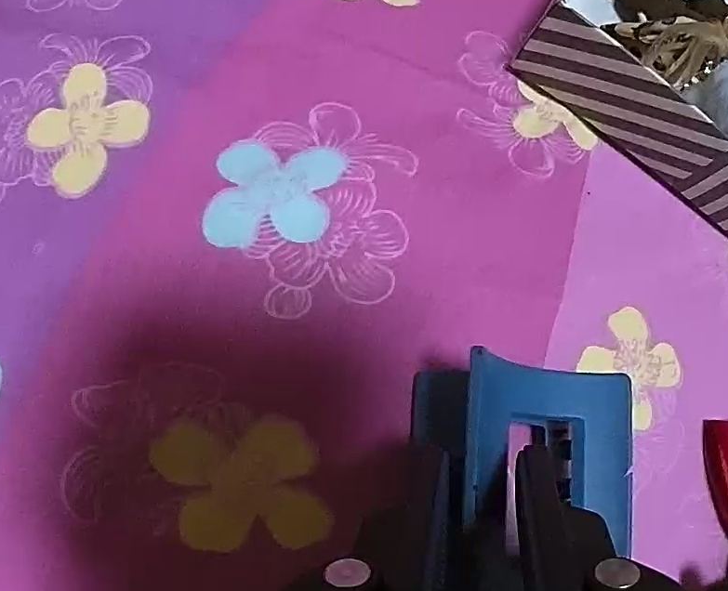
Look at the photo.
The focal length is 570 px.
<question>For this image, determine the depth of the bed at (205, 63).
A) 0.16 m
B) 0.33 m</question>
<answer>A</answer>
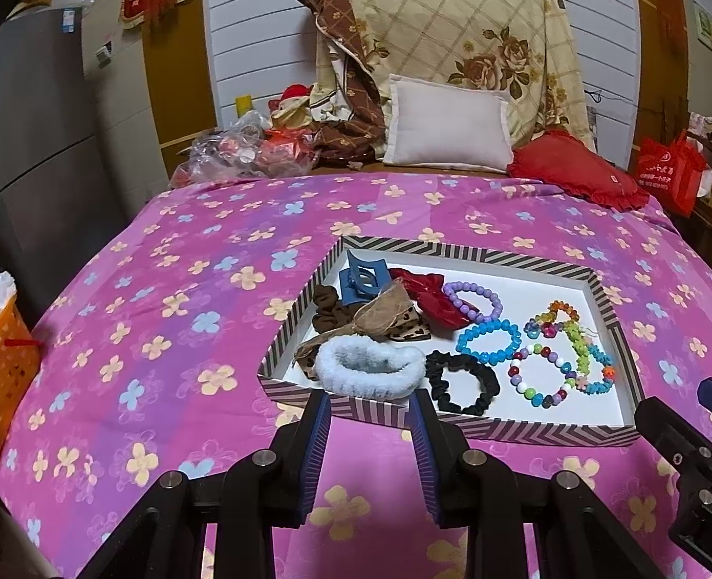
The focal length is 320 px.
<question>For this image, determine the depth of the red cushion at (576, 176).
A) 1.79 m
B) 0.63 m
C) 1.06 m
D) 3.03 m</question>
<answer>B</answer>
